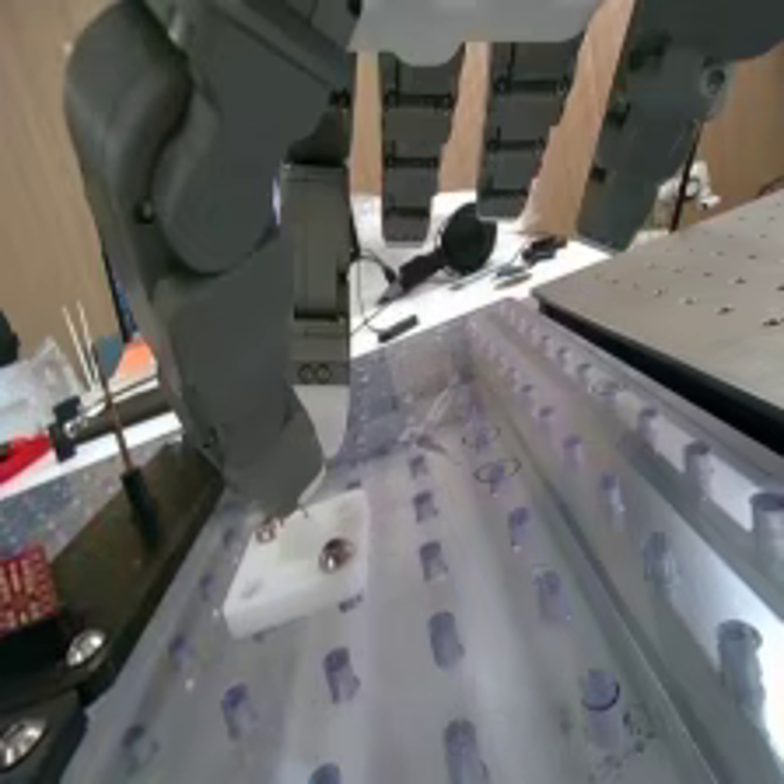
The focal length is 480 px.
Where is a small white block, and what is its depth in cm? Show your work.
Position in the image: (292, 568)
Opposite edges: (229, 593), (365, 536)
Apparent size = sqrt((365 - 229)^2 + (593 - 536)^2) = 147 px
True size: about 4.0 cm
Depth = focal length * true size / apparent size = 480 * 4.0 / 147 = 13.1 cm
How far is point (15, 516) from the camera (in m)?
0.318
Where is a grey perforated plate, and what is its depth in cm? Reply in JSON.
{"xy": [708, 288], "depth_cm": 23.3}
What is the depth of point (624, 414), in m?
0.158
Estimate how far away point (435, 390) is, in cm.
24.2
